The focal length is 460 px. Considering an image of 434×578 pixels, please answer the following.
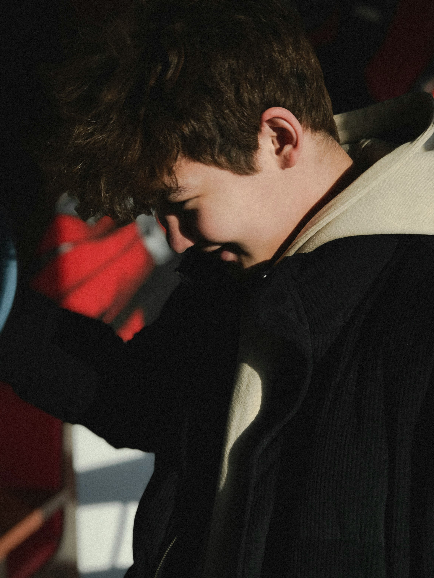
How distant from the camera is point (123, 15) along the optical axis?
0.72 metres

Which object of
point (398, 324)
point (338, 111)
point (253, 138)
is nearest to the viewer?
point (398, 324)

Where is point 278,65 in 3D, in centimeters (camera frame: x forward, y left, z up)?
(68, -9, 33)

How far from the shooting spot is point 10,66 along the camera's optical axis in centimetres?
159

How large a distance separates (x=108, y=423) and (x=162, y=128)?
573 millimetres

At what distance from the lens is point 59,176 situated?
848 millimetres

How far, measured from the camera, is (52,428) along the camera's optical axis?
61.7 inches

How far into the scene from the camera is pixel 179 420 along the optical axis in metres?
0.92

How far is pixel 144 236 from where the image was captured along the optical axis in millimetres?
1595

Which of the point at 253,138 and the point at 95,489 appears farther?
the point at 95,489

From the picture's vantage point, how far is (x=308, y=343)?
0.58m

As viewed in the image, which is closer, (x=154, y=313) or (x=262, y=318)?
(x=262, y=318)

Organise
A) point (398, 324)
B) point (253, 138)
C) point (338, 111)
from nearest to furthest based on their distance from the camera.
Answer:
point (398, 324) < point (253, 138) < point (338, 111)

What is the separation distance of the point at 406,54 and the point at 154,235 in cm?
97

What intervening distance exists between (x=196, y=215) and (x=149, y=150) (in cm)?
12

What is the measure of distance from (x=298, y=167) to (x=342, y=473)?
45 cm

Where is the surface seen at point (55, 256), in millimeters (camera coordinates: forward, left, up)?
(1633, 559, 113)

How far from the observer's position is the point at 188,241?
803 mm

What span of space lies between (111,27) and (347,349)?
60 cm

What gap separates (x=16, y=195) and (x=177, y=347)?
1039 millimetres

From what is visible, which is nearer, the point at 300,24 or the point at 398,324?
the point at 398,324

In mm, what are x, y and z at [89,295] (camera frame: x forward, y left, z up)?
(1614, 440, -23)

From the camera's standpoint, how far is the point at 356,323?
1.95 feet
